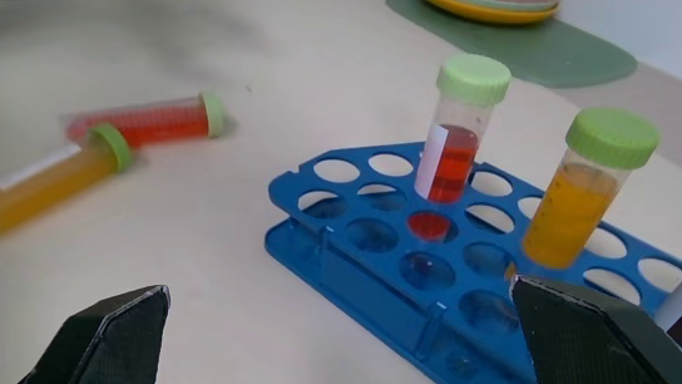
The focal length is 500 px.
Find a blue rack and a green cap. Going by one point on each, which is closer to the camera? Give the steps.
Blue rack: pixel (433, 298), depth: about 22.6 cm
Green cap: pixel (611, 137), depth: about 20.4 cm
Comparison: 20.4 < 22.6
Closer: green cap
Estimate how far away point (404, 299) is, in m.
0.236
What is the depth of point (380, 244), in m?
0.259
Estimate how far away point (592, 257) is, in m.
0.256
